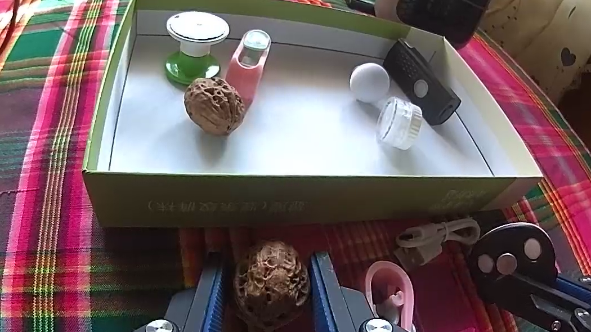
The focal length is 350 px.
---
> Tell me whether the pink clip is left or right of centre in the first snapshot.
right
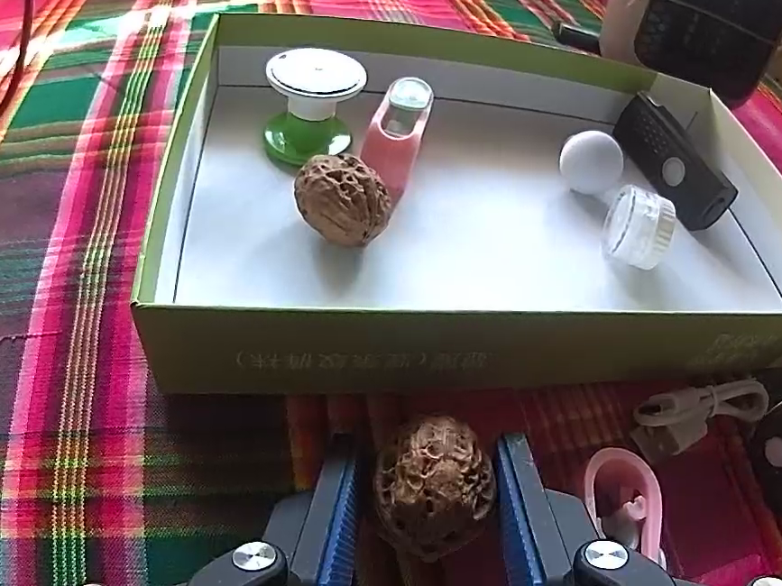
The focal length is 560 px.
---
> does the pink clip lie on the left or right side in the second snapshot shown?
right
